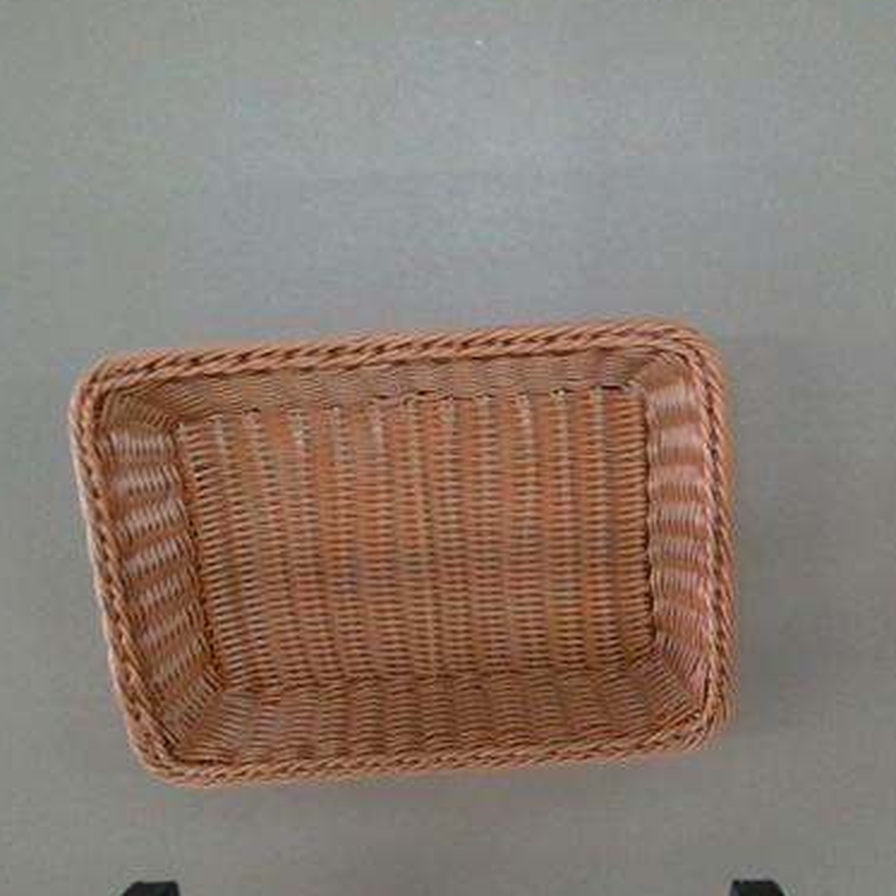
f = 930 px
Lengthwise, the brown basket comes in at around 34.4 cm.
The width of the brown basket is 24.2 cm.
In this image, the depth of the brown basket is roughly 56.0 cm.
